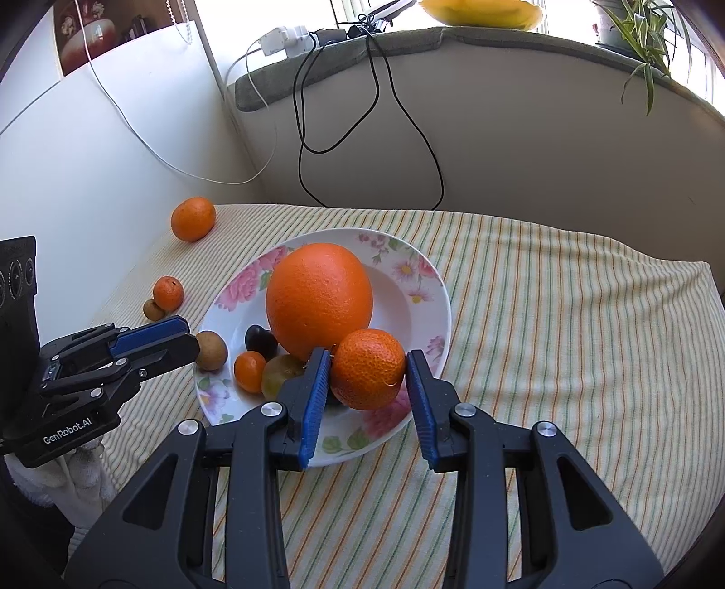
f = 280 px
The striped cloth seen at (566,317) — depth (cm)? 15.6
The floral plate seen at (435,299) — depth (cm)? 15.9
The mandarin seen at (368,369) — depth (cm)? 10.7
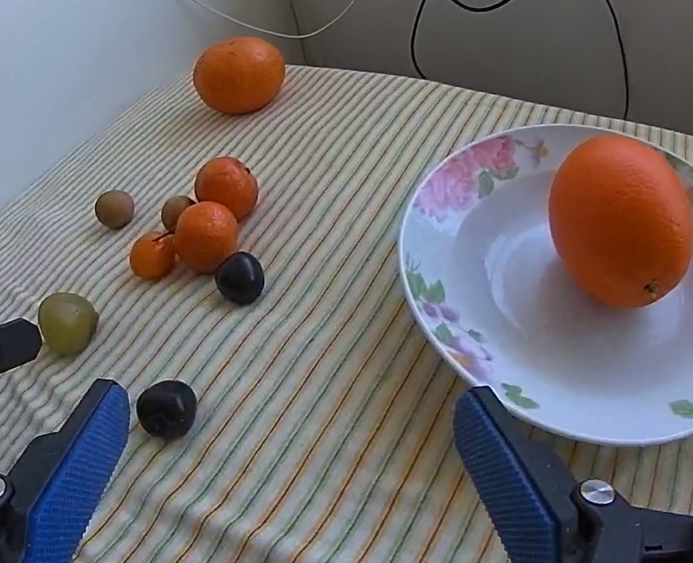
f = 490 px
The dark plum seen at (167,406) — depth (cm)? 17.8
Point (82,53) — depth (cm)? 36.2
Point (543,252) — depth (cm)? 21.8
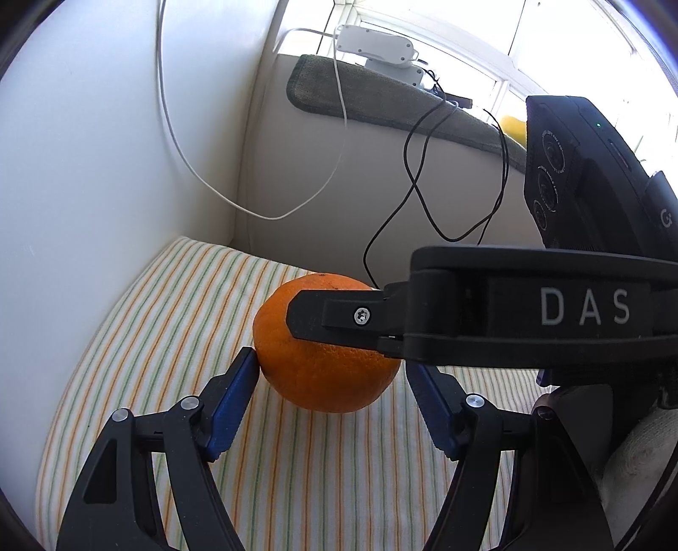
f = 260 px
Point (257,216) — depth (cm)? 37.5
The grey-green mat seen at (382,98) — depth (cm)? 26.5
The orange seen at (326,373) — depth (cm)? 9.6
